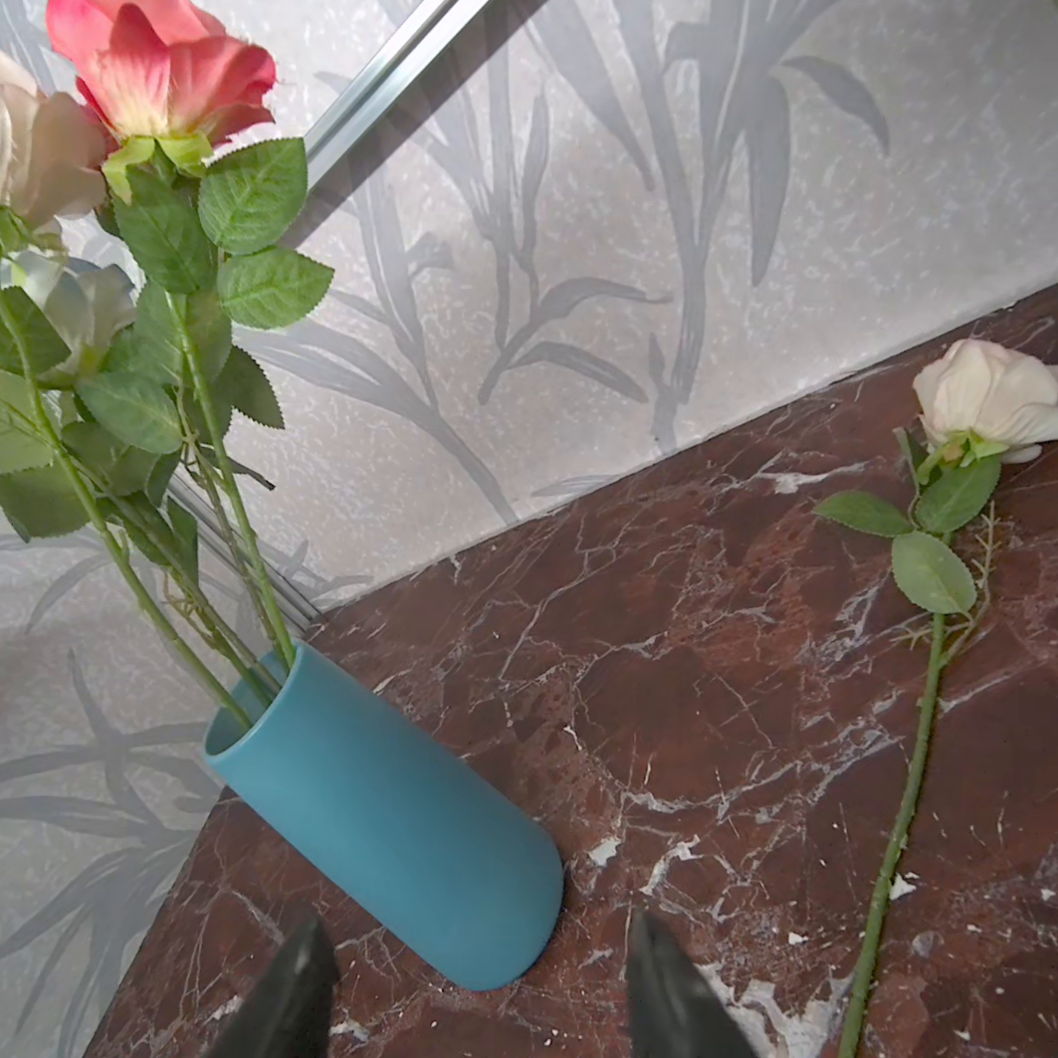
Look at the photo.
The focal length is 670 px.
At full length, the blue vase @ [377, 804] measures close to 21.8 centimeters.
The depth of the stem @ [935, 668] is 34.6 centimeters.
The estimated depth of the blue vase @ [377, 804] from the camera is 33.2 centimeters.
